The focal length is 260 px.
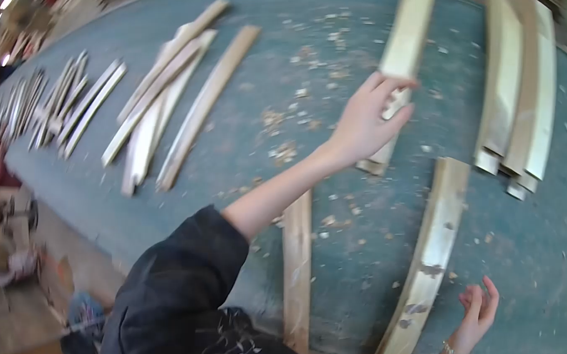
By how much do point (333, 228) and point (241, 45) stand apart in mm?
435

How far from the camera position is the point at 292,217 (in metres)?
0.437

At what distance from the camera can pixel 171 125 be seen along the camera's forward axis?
561 millimetres

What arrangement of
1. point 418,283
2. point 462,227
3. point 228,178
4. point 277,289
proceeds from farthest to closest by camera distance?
point 228,178 → point 277,289 → point 462,227 → point 418,283

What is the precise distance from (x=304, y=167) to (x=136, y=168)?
469mm

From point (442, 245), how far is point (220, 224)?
320 mm

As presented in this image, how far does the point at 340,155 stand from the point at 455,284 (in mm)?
347

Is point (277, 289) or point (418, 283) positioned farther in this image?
point (277, 289)

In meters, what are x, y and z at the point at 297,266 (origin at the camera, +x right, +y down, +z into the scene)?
(0.023, 0.153, 0.418)

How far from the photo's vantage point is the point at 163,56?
55.8 centimetres

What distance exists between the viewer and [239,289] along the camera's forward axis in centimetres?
46.0

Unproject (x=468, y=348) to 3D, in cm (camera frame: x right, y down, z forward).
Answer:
(25.7, 23.1, 22.4)

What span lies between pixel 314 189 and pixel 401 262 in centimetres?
20.9

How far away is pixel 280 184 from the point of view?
0.303 meters

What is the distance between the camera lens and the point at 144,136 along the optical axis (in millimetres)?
560

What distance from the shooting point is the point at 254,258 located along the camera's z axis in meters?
0.476

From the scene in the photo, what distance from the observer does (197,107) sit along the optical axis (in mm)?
532

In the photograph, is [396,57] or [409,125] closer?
[396,57]

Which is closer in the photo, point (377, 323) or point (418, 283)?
point (418, 283)

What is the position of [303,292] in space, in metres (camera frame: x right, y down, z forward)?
(0.034, 0.195, 0.405)

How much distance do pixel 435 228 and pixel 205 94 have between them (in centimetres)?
51.8

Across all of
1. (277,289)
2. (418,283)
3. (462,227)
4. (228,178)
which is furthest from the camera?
(228,178)

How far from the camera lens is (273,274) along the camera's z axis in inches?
18.10
